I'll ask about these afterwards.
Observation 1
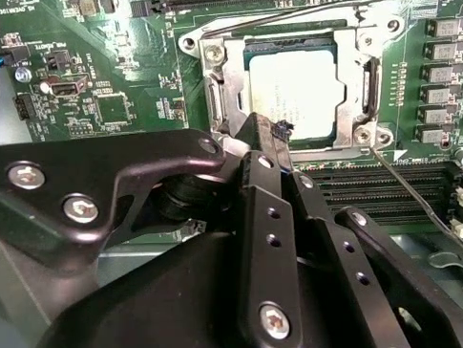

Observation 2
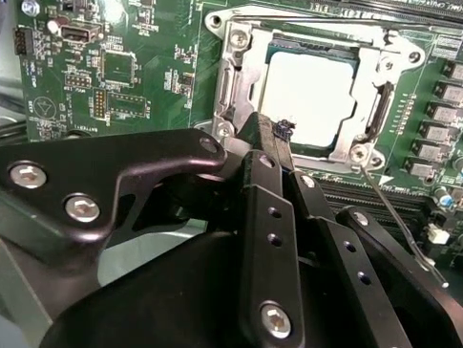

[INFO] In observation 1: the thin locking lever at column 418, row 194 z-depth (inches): 8.1
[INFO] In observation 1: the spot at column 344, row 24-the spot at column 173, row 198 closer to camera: spot at column 173, row 198
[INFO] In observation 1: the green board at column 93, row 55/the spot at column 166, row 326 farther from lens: green board at column 93, row 55
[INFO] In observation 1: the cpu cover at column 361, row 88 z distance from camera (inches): 6.9
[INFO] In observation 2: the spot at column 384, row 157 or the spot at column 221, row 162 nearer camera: spot at column 221, row 162
